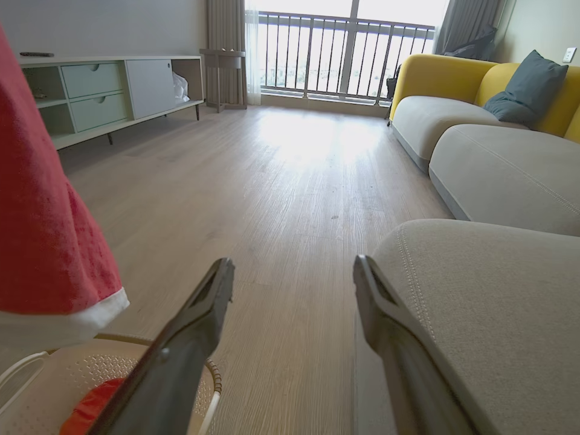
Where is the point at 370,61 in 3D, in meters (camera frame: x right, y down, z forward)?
(0.857, -1.653, 3.163)

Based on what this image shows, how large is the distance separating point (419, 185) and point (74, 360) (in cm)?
152.6

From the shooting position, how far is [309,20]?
309.1 cm

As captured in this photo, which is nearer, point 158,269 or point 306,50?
point 158,269

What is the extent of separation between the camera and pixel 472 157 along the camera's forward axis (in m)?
1.084

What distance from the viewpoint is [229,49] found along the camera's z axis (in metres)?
2.799

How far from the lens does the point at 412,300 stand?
0.370m

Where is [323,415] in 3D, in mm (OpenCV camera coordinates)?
(62, 369, 553)

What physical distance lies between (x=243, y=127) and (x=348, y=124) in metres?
0.964

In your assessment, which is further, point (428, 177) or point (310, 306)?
point (428, 177)

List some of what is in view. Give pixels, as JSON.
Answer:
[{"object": "balcony window", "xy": [351, 48]}]

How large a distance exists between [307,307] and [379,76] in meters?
3.135

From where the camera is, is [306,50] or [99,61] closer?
[99,61]

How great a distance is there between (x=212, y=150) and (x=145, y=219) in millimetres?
874

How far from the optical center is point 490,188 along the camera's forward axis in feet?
3.084

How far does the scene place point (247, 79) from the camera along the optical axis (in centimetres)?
311.0

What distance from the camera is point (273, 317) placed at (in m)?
0.746

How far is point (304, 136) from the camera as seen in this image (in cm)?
226.1
